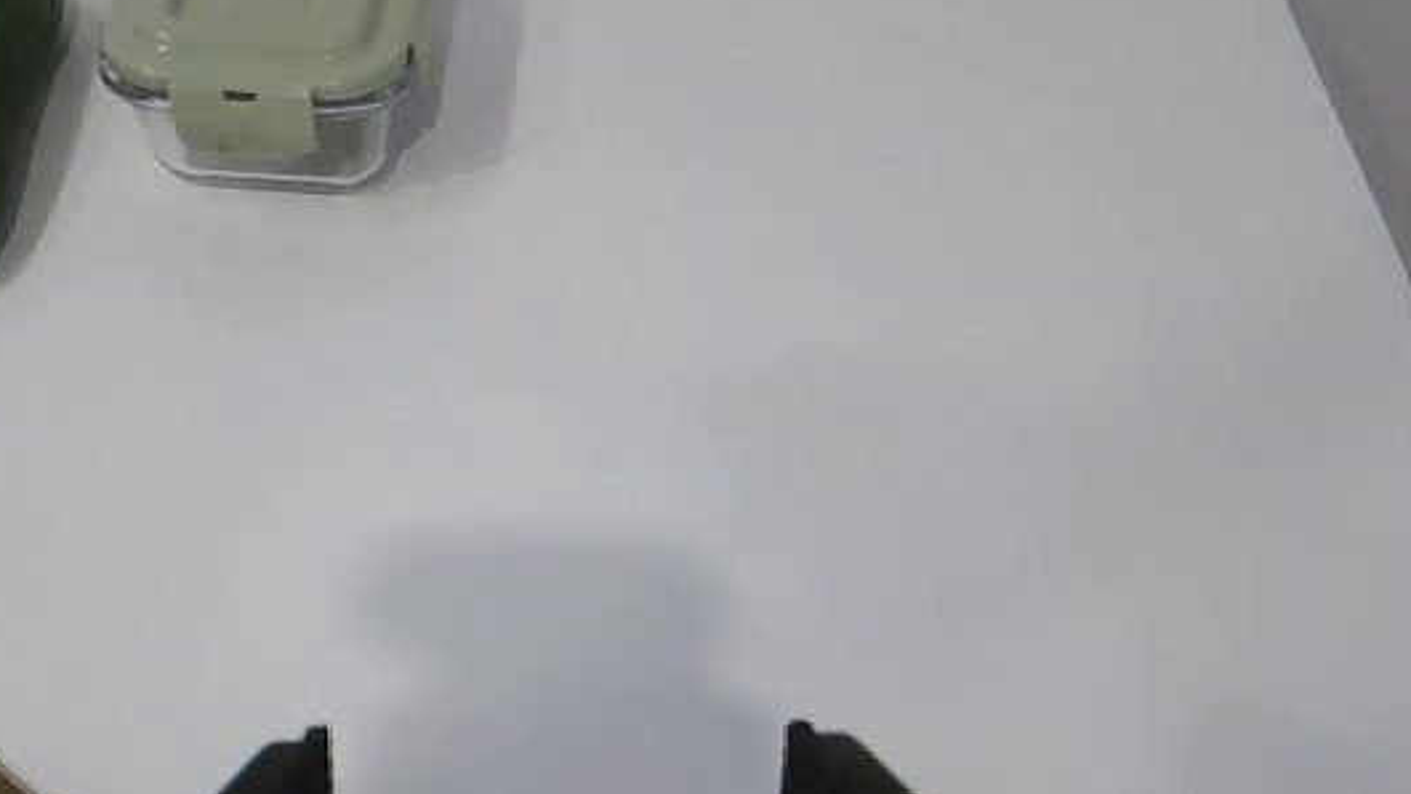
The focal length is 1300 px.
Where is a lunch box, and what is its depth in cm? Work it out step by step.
Pixel: (272, 65)
Edge pixels: (102, 74), (429, 74)
Size in the image = 429 - 102 = 327 px
Actual size ≈ 10.6 cm
Distance = focal length × actual size / size in the image = 1300 × 10.6 / 327 = 42.1 cm
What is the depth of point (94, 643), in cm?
36.2
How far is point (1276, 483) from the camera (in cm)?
40.9
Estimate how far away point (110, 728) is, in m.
0.347
